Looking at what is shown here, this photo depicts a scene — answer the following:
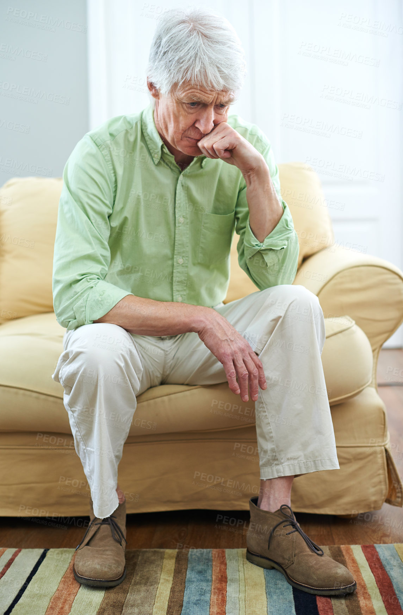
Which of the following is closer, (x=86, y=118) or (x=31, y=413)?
(x=31, y=413)

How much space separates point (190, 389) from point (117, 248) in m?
0.38

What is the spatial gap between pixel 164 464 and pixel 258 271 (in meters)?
0.51

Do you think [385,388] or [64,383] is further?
[385,388]

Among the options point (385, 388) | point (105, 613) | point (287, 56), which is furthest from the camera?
point (287, 56)

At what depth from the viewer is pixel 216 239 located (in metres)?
1.25

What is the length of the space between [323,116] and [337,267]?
5.79ft

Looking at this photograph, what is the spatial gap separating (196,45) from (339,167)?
2009mm

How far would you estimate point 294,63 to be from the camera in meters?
2.78

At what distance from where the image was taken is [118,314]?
1062mm

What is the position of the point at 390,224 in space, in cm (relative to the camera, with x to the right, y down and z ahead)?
(107, -47, 289)

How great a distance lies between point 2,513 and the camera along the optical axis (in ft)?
3.97

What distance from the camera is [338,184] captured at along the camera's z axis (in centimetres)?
286

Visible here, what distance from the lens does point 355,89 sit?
9.14 feet

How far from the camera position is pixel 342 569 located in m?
0.94

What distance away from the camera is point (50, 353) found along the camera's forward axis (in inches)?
48.4

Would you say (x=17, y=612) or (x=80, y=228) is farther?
(x=80, y=228)

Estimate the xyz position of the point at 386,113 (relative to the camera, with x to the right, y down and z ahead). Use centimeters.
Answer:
(103, -108, 281)

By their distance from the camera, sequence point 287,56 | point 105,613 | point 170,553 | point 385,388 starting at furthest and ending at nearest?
point 287,56 > point 385,388 > point 170,553 > point 105,613

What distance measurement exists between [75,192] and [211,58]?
1.32 feet

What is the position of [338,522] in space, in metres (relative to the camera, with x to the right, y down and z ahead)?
(0.33, 0.52, 1.23)

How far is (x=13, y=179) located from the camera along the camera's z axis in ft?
5.92

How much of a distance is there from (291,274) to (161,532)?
0.69 m
